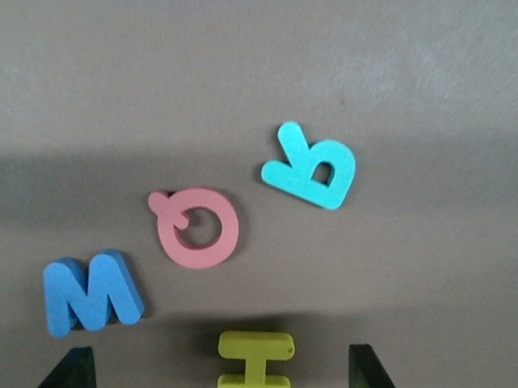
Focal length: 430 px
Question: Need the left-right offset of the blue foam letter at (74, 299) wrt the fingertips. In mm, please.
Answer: About 61 millimetres to the left, I think.

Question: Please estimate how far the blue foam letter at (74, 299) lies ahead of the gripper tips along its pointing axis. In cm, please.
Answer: Around 1.3 centimetres to go.

